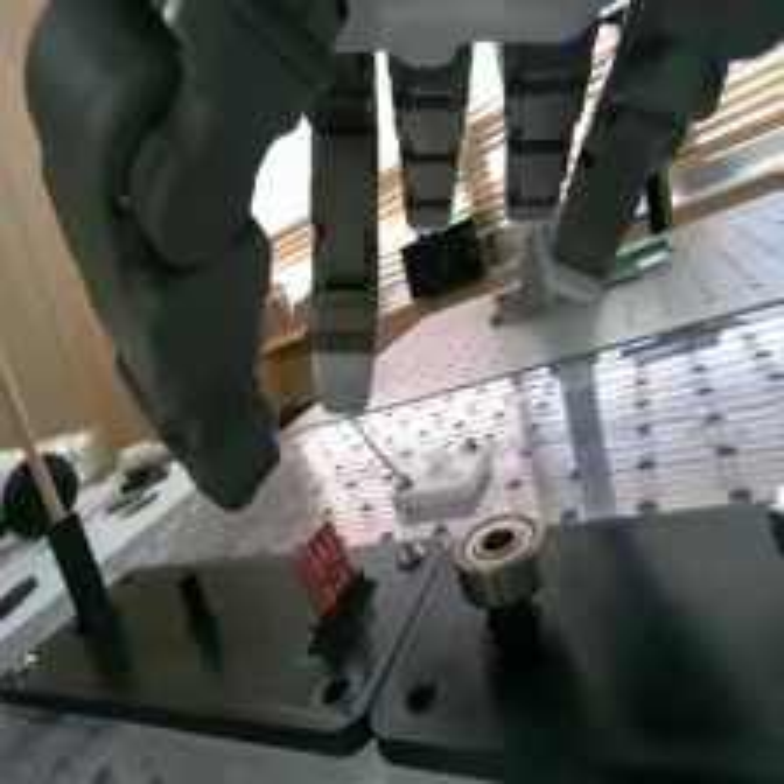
Query: How wide is the metal bearing at x=495, y=558, so I know how far to open the claw? Round it.
Result: 2 cm.
Query: depth of the metal bearing at x=495, y=558
Round it.
Result: 12 cm.
